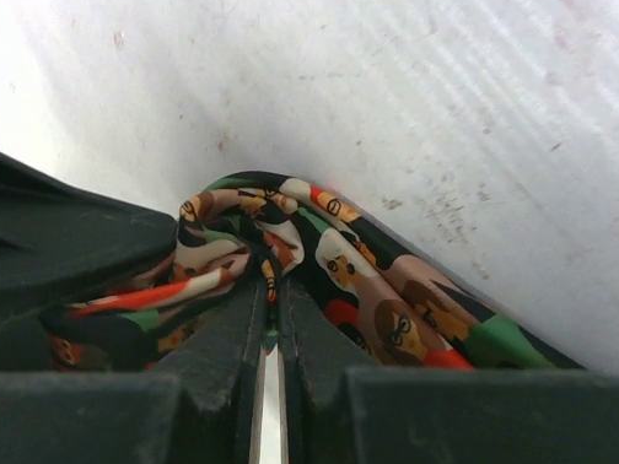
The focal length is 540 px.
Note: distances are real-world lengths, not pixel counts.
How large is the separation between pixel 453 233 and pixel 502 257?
1.1 centimetres

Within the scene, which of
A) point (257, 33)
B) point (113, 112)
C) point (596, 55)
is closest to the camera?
point (596, 55)

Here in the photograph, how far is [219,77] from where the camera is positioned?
153 mm

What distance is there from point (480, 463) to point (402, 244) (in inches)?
3.80

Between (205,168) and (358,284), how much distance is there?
0.237ft

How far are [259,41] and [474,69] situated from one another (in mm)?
60

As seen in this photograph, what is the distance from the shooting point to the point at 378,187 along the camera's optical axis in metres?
0.126

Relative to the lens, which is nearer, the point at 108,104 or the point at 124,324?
the point at 124,324

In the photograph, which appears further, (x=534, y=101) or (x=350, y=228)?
(x=350, y=228)

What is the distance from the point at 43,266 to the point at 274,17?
7.9 cm

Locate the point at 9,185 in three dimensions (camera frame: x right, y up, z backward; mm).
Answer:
(-72, 11, -124)

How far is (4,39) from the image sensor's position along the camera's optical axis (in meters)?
0.258

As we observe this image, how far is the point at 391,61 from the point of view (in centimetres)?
11.2

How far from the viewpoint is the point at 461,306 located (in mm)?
114

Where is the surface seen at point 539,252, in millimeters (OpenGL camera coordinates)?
(44, -4, -104)

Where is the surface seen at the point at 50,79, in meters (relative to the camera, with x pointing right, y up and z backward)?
(-0.118, 0.070, -0.235)

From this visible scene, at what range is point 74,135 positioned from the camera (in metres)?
0.237

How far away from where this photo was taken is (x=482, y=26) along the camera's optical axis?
97 mm

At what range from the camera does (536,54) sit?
0.092 m

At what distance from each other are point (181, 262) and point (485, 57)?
8.5cm

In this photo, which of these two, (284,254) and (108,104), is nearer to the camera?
(284,254)

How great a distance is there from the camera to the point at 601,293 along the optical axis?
0.325 feet

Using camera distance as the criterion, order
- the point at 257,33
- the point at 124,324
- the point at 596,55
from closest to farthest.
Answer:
the point at 596,55 < the point at 124,324 < the point at 257,33
